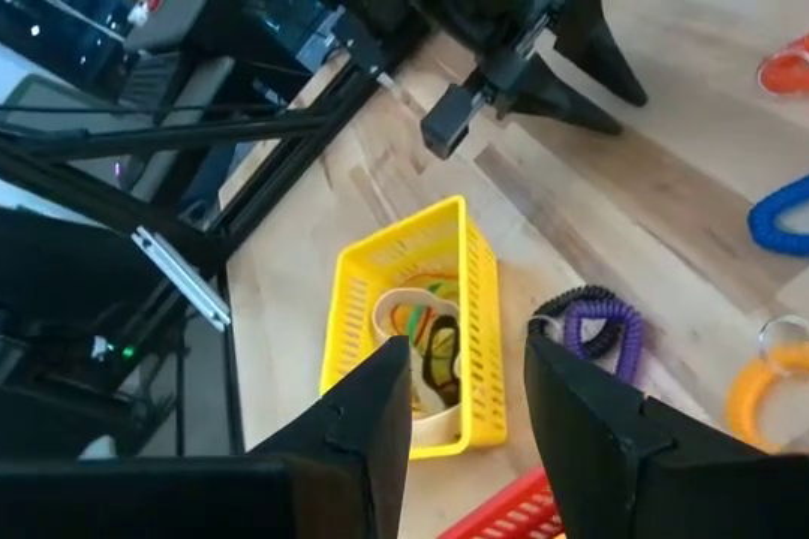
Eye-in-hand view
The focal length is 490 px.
Prompt: Should the gripper head right in the camera's view if it wants to get sideways closer to the orange coil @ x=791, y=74?
Response: yes

Prompt: Hand placement for shoving the orange coil away from the gripper: left or right side of it, from the camera's view?
Response: left

